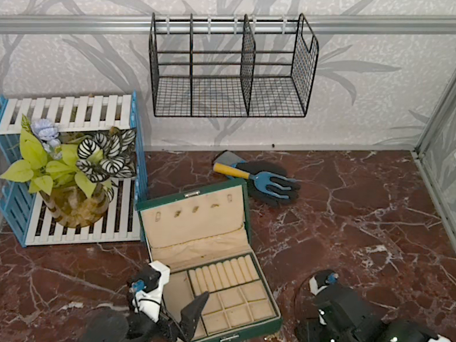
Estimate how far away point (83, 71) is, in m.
1.08
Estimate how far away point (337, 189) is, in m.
1.15
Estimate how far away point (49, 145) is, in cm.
87.8
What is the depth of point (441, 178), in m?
1.20
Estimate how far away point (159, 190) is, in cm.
116.0
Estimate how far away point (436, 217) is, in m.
1.09
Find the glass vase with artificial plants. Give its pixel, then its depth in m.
(73, 174), 0.850 m
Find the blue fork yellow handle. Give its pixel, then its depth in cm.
(263, 181), 112.8 cm
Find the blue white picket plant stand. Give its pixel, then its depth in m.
(71, 169), 0.851 m
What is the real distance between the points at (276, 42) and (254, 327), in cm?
64.9
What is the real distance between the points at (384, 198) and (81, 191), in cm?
77.4
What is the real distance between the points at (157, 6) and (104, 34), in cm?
14.8
